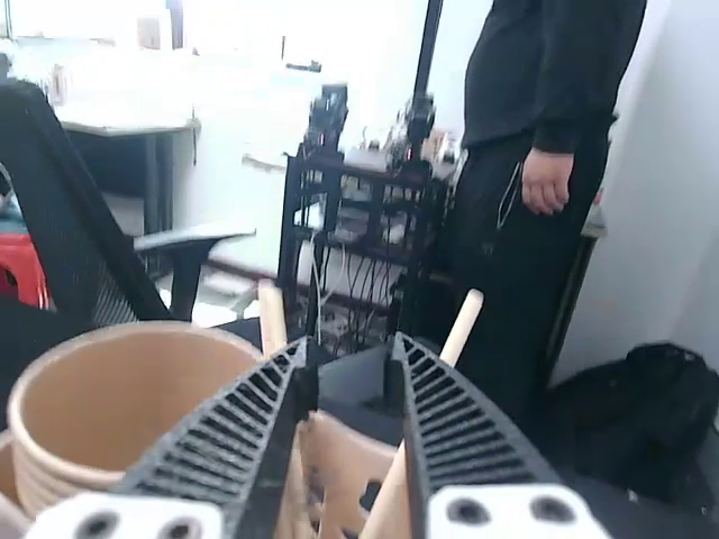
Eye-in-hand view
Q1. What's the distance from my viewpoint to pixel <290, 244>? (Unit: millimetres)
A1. Approximately 1150 millimetres.

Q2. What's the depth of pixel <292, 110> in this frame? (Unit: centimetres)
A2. About 189.5 centimetres from the camera.

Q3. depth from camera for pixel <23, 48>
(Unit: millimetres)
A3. I'd say 2049 millimetres.

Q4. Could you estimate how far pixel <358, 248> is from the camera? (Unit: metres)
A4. Estimated at 1.124 metres.

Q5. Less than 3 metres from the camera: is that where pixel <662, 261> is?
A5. Yes

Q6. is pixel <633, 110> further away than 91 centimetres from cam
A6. Yes

